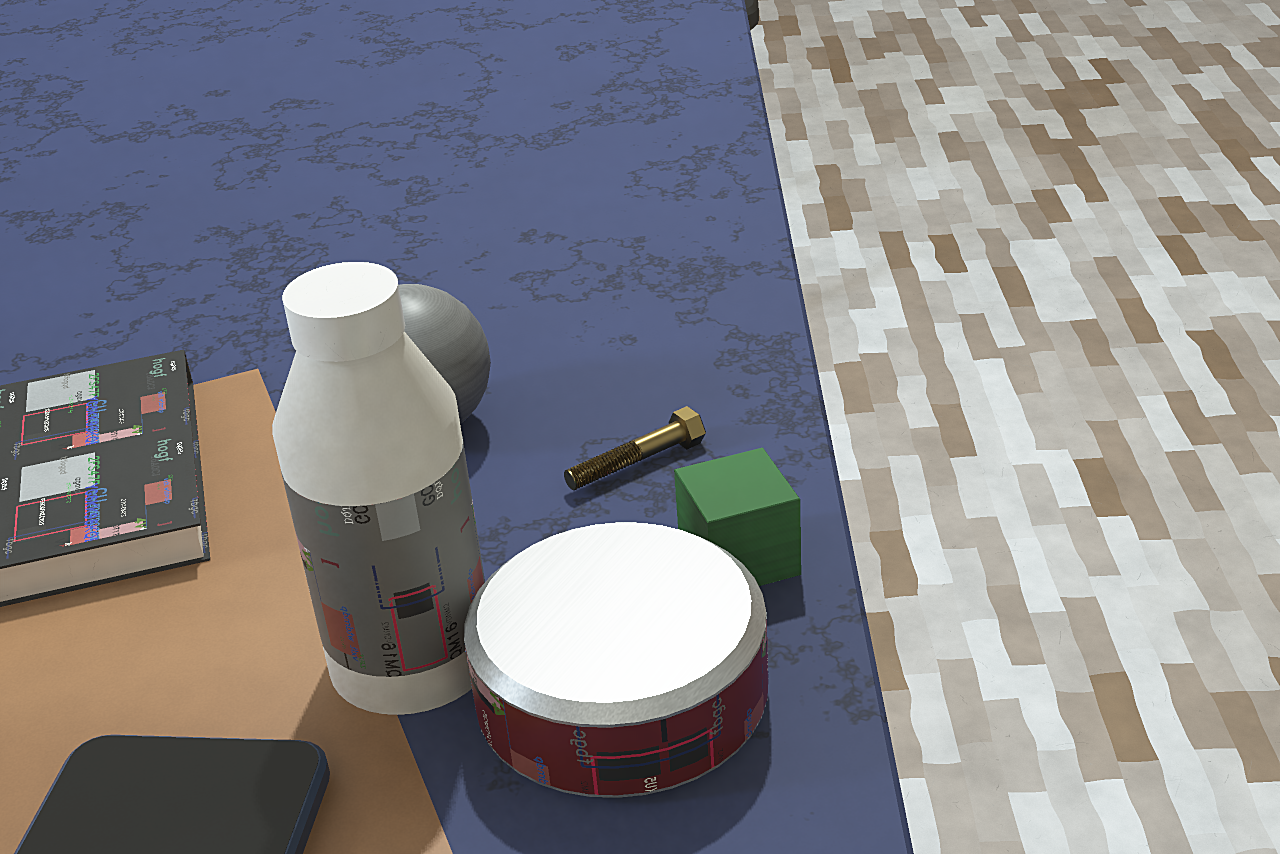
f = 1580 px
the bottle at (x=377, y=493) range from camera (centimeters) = 42
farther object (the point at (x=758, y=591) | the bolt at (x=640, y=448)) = bolt at (x=640, y=448)
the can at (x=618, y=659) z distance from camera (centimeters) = 42
